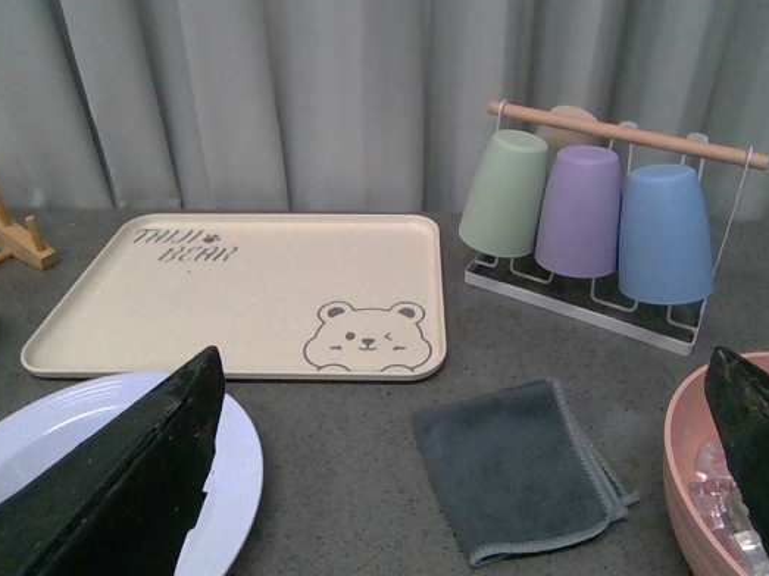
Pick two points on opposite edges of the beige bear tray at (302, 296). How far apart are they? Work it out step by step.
Actual span ≈ 38.6 cm
Opposite edges: (65, 295), (442, 298)
Span in the image = √((442 - 65)² + (298 - 295)²) = 377 px
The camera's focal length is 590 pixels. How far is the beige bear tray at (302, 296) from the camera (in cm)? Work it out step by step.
Distance = focal length × actual span / span in the image = 590 × 38.6 / 377 = 60.4 cm
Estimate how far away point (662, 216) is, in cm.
48.6
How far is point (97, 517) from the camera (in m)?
0.06
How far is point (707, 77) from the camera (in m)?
0.68
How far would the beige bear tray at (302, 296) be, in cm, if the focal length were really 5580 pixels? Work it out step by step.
Distance = focal length × actual span / span in the image = 5580 × 38.6 / 377 = 571.3 cm
